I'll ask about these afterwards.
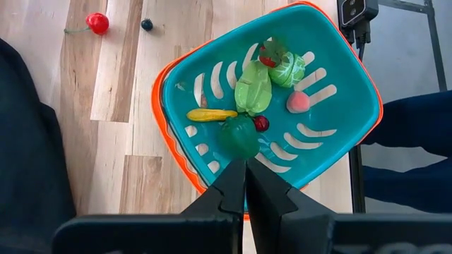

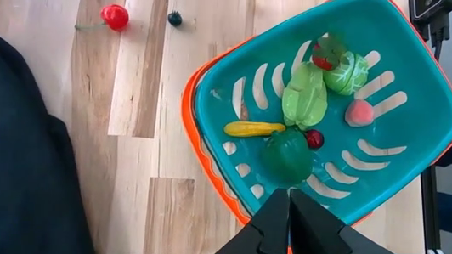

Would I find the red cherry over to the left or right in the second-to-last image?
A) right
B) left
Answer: B
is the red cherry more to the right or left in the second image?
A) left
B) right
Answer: B
